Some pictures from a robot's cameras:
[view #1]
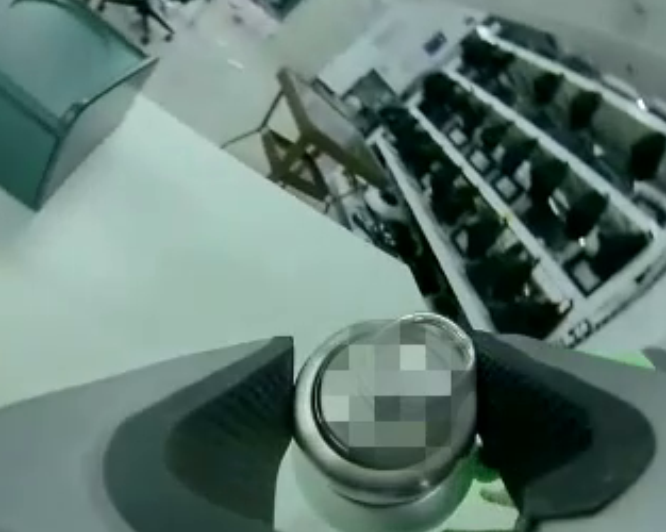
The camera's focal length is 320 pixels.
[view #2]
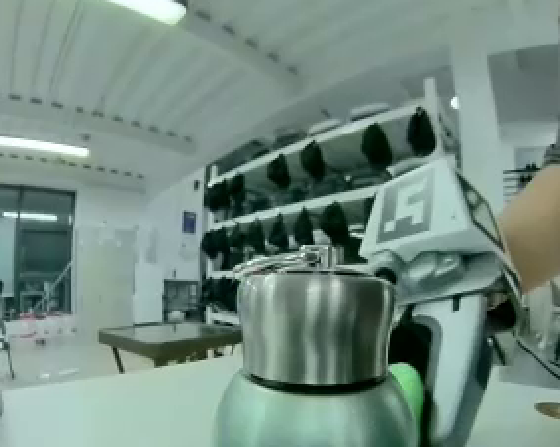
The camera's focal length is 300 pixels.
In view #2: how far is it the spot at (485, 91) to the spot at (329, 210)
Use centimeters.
139.7
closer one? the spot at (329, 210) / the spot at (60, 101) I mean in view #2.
spot at (329, 210)
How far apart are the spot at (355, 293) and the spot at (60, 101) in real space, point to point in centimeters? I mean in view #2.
415.6
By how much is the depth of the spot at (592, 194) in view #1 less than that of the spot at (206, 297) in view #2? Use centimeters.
143.3
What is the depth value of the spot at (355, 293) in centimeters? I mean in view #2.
8.4
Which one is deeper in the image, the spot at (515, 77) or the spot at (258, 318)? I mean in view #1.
spot at (515, 77)
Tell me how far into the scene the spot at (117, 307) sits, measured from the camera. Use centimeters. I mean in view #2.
455.4
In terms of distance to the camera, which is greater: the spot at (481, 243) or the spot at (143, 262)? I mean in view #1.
spot at (481, 243)
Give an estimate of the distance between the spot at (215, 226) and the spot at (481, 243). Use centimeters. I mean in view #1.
156.9
